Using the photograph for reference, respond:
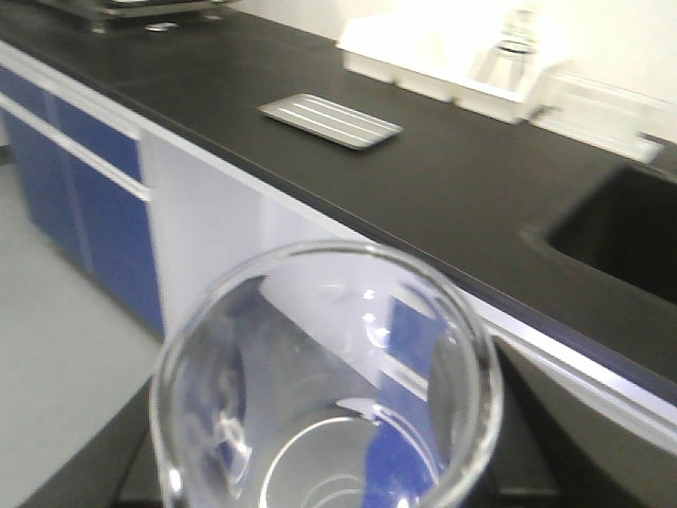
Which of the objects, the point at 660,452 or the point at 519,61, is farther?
the point at 519,61

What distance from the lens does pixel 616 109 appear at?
1007mm

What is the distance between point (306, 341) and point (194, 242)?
3.936 ft

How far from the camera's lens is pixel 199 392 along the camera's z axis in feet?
0.341

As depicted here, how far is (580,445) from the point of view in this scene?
0.078m

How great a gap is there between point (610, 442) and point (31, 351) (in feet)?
5.630

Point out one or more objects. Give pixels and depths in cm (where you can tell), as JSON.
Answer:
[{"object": "beaker", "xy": [318, 260]}, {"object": "silver tray", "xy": [329, 121], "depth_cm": 100.5}]

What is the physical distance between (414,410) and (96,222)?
149.1 cm

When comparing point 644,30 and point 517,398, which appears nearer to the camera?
point 517,398

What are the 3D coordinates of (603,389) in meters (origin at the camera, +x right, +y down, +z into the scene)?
(0.285, 0.166, 0.574)

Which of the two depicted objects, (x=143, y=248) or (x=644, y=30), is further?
(x=143, y=248)

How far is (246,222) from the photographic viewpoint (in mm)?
1378

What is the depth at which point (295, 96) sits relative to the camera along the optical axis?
111.5 cm

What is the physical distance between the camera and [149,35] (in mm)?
1453

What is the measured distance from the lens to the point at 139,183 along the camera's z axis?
1.163 meters

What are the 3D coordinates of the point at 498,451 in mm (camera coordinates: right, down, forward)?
(26, 36, 88)

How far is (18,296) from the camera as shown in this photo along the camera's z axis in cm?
169.6

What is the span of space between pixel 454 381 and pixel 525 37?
113.7 centimetres
